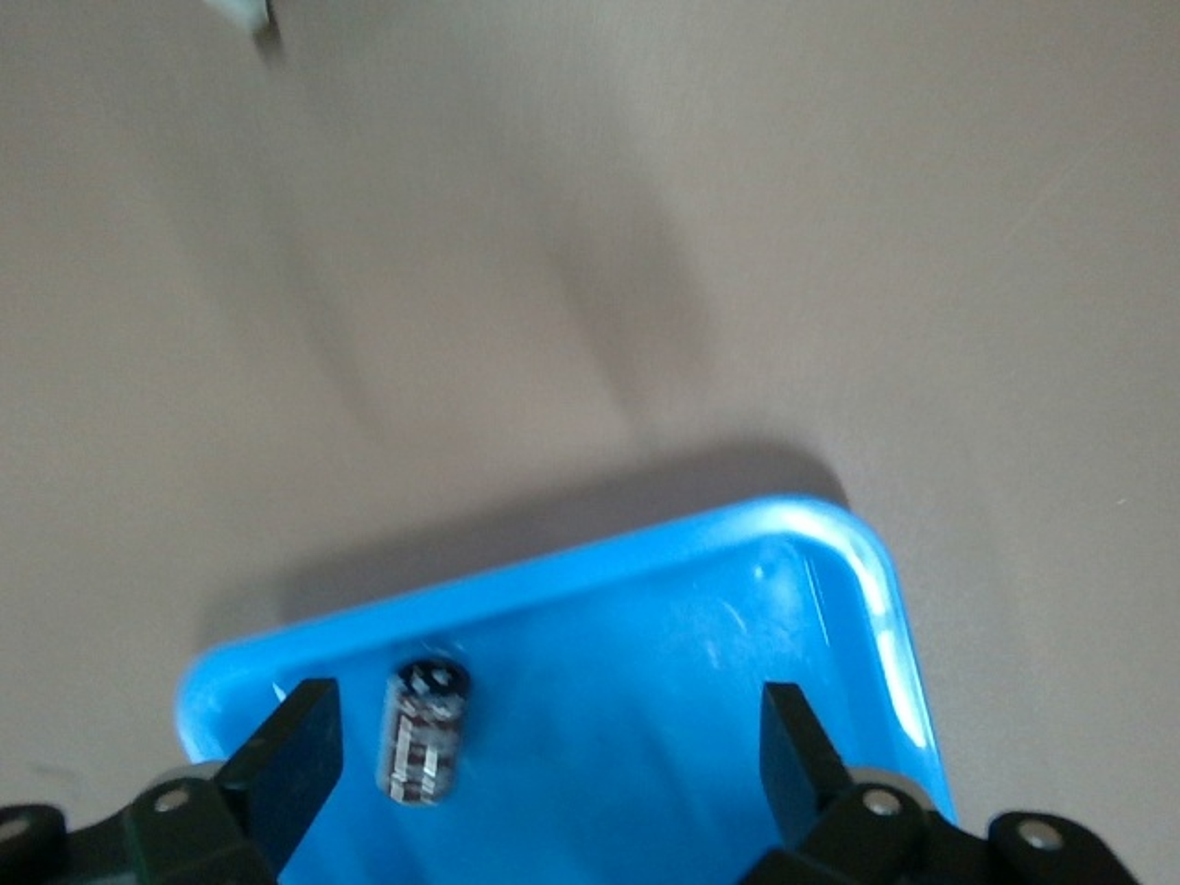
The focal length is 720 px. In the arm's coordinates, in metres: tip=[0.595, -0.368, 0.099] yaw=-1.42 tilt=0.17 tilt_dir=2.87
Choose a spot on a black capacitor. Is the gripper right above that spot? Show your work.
Black capacitor: at (423, 731)
Going straight down, the gripper lands at: (578, 591)
Error right in the image ≈ -0.057 m
Error up in the image ≈ -0.057 m
Image right, in the arm's axes = (cos(yaw), sin(yaw)) = (cos(-1.42), sin(-1.42)) = (0.150, -0.989)
Image up, in the arm's axes = (-sin(yaw), cos(yaw)) = (0.989, 0.150)
Move = error right × image right + error up × image up = -0.057 × (0.150, -0.989) + (-0.057) × (0.989, 0.150) = (-0.065, 0.048) m
Goal = tip + move = (0.595, -0.368) + (-0.065, 0.048) = (0.530, -0.320) m
Distance to move = √((-0.065)² + 0.048²) = 0.081 m
Lined up (within 0.02 m)? 0.081 ≥ 0.02, so no
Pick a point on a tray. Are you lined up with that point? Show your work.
Tray: at (738, 646)
Going straight down, the gripper lands at: (578, 591)
Error right in the image ≈ 0.056 m
Error up in the image ≈ -0.037 m
Image right, in the arm's axes = (cos(yaw), sin(yaw)) = (cos(-1.42), sin(-1.42)) = (0.150, -0.989)
Image up, in the arm's axes = (-sin(yaw), cos(yaw)) = (0.989, 0.150)
Move = error right × image right + error up × image up = 0.056 × (0.150, -0.989) + (-0.037) × (0.989, 0.150) = (-0.028, -0.061) m
Goal = tip + move = (0.595, -0.368) + (-0.028, -0.061) = (0.567, -0.429) m
Distance to move = √((-0.028)² + (-0.061)²) = 0.067 m
Lined up (within 0.02 m)? 0.067 ≥ 0.02, so no
